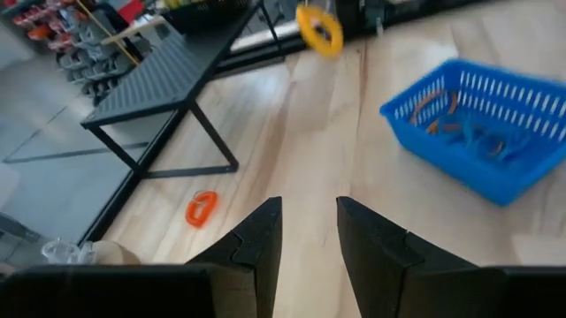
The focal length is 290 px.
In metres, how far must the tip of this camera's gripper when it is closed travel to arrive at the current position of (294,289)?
0.196

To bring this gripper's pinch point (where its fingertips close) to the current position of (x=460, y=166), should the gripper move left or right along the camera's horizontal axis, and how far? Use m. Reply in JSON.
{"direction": "right", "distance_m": 0.148}

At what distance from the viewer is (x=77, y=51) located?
259.1 centimetres

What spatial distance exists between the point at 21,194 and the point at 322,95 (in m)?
3.587

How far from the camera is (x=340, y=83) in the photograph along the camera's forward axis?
19.05 inches

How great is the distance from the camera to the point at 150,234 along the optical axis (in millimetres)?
411

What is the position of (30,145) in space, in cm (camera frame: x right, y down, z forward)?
(-312.2, -20.4, 346.9)

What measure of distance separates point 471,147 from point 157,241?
0.406 metres

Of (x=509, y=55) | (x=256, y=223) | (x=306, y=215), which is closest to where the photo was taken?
(x=256, y=223)

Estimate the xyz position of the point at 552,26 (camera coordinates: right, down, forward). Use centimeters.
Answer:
(35.9, -18.2, 38.2)

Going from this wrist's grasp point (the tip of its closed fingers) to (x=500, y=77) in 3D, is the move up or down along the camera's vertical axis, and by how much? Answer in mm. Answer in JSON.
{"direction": "up", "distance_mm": 105}

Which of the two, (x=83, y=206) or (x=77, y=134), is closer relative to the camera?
(x=83, y=206)

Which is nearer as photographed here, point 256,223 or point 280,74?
point 256,223

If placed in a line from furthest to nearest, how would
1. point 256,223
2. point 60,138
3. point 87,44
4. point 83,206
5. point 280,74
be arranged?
point 60,138 → point 87,44 → point 83,206 → point 280,74 → point 256,223

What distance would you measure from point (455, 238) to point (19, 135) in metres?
4.606

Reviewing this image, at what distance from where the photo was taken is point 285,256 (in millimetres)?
304

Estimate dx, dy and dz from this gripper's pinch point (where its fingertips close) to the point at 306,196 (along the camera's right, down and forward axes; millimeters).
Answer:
(15, 23, 239)

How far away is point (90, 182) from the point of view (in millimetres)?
2422

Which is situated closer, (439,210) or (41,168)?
(439,210)

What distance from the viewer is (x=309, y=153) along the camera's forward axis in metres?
0.399

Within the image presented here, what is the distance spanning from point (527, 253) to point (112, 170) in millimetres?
2747

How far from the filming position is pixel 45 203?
2482mm

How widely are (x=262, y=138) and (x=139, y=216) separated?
231 millimetres

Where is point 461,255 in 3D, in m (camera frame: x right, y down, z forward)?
(0.148, 0.079, 0.240)

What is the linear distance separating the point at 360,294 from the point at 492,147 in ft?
0.931

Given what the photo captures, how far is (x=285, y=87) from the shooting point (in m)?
0.549

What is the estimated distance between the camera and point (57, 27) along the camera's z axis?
2432mm
